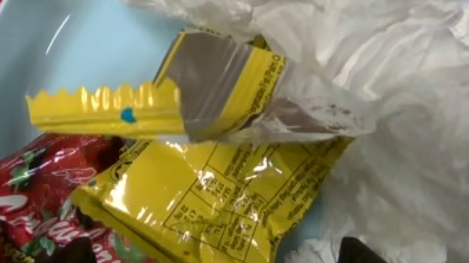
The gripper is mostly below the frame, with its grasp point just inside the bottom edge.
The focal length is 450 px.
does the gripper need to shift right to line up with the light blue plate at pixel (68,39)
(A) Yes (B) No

(B) No

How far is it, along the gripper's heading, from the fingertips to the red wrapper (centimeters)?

1.1 centimeters

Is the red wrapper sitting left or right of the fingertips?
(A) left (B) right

(A) left

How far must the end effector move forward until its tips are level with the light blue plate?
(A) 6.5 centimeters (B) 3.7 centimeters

(A) 6.5 centimeters

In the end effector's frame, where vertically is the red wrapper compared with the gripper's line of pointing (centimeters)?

up 0.2 centimeters

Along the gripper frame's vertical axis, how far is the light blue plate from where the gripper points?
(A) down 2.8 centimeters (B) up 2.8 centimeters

(B) up 2.8 centimeters

